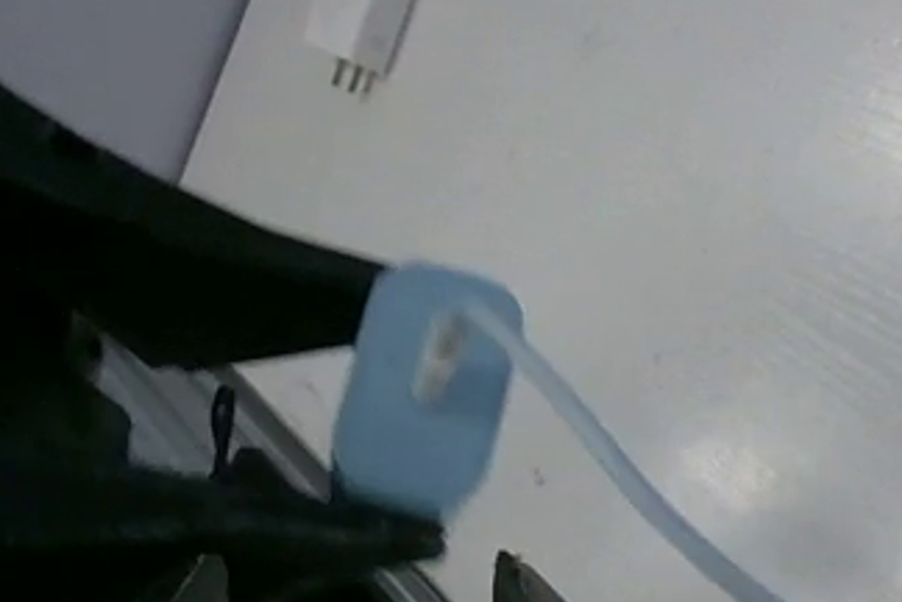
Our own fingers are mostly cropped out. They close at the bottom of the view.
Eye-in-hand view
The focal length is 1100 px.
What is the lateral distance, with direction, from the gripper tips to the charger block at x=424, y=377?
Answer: 0.010 m to the right
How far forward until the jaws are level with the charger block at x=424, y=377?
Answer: 0.048 m
